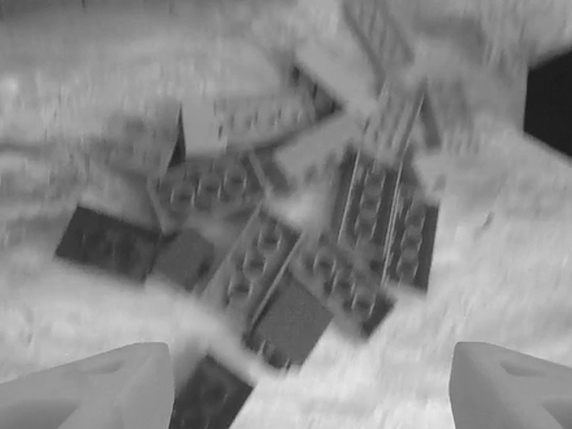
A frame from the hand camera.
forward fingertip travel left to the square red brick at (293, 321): 14.3 centimetres
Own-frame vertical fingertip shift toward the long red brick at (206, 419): down
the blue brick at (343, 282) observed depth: 29.9 centimetres
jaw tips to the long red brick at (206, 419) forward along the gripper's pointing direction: 10.6 centimetres
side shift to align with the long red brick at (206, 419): left by 5.1 centimetres
